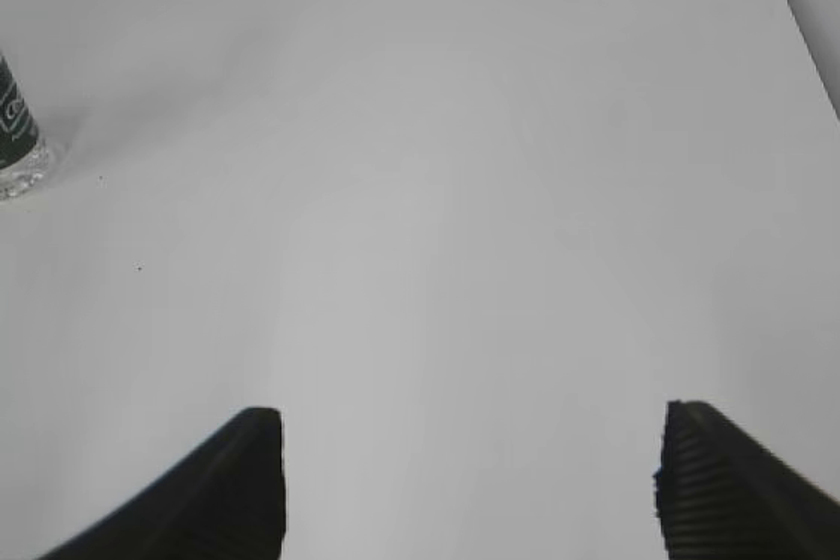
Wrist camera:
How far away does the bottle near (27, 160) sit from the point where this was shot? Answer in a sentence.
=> The distance from the camera to the bottle near (27, 160) is 17.3 inches.
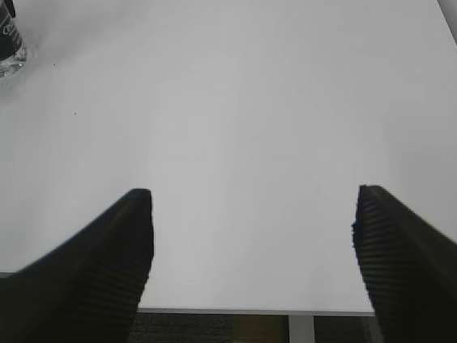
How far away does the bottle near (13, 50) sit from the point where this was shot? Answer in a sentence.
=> The distance from the camera to the bottle near (13, 50) is 16.9 inches.
